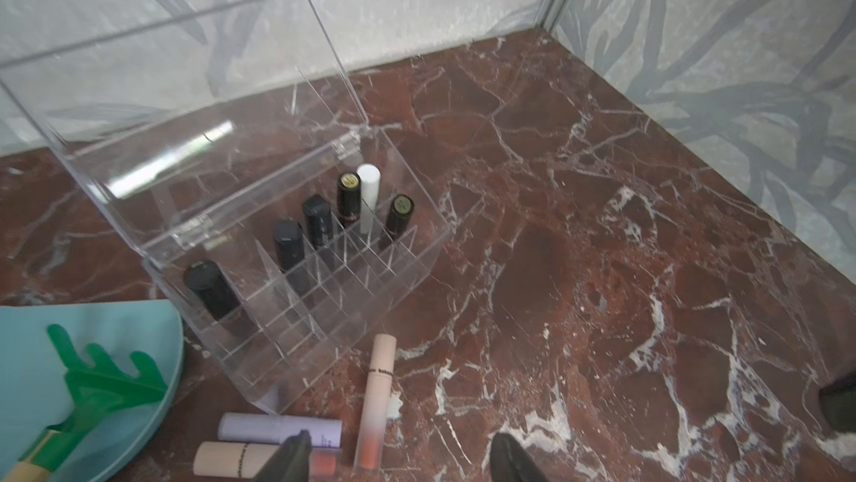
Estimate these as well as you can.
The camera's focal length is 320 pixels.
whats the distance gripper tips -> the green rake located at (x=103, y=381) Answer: 23.2 cm.
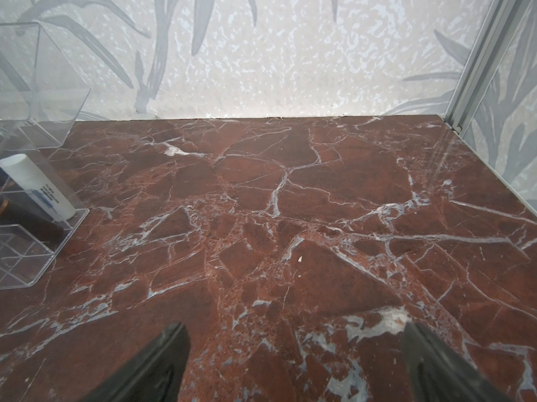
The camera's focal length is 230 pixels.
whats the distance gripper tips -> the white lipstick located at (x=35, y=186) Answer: 27.8 cm.
